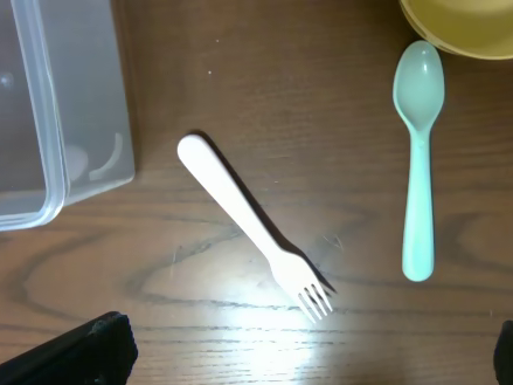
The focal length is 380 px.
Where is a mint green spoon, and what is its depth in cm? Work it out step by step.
Location: (420, 75)
Edges: (418, 41), (418, 281)
Size in the image = 281 − 41 = 240 px
Actual size ≈ 16.1 cm
Depth = focal length × actual size ÷ size in the image = 380 × 16.1 ÷ 240 = 25.5 cm
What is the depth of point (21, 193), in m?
0.280
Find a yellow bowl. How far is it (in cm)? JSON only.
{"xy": [492, 29], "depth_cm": 23.7}
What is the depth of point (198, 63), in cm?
25.8
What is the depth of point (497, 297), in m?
0.276
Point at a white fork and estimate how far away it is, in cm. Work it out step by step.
Location: (295, 275)
Edges: (181, 139), (326, 314)
Size in the image = √((326 − 181)² + (314 − 139)²) = 227 px
Actual size ≈ 16.4 cm
Depth = focal length × actual size ÷ size in the image = 380 × 16.4 ÷ 227 = 27.5 cm
